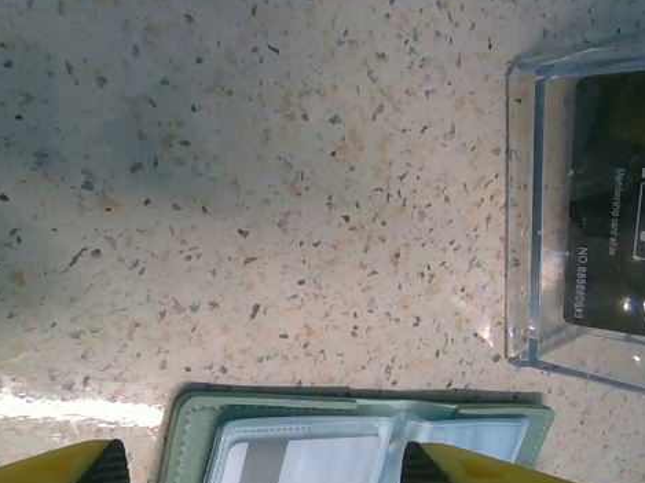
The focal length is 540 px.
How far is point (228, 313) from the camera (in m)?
0.140
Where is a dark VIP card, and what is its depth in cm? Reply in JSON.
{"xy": [634, 141], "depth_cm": 15.8}
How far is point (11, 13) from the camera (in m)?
0.100
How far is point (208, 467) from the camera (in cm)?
14.3
